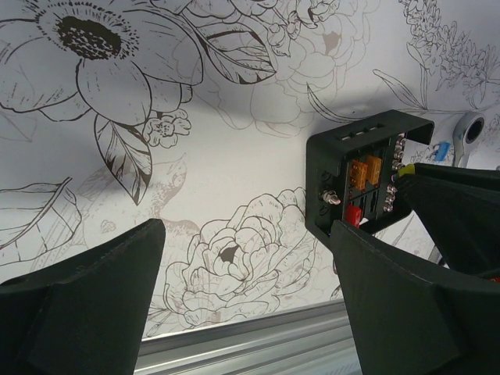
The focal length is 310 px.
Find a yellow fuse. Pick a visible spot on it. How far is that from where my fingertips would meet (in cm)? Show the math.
Where the fingertips would meet: at (237, 225), depth ≈ 15.0 cm
Yellow fuse: at (358, 171), depth ≈ 20.1 cm
Forward = object depth − fingertip depth = 20.1 − 15.0 = 5.1 cm
Right of the fingertips ≈ 7.7 cm
Down from the fingertips ≈ -2.9 cm
Total distance = √(forward² + right² + down²) = √(5.1² + 7.7² + (-2.9)²) = 9.7 cm
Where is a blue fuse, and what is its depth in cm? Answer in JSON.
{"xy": [440, 155], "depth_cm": 29.7}
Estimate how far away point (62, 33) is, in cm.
12.0
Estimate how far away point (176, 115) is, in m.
0.156
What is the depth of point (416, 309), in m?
0.072
